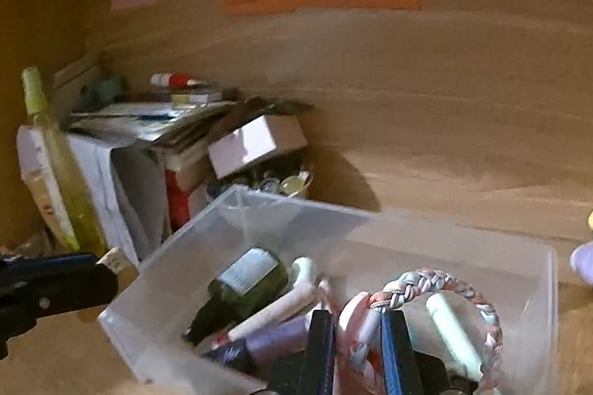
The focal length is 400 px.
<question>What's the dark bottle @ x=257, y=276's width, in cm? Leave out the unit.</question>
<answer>3.6</answer>
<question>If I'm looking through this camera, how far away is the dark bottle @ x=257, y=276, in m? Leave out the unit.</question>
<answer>0.289</answer>
